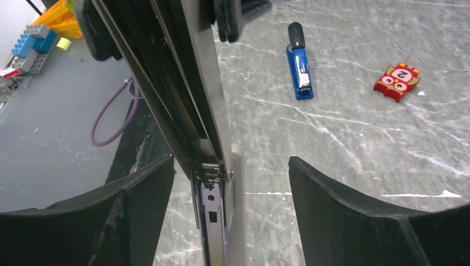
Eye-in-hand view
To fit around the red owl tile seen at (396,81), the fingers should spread five centimetres.
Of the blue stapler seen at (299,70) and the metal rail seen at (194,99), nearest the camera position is the metal rail.
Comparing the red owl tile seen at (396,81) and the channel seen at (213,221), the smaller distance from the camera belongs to the channel.
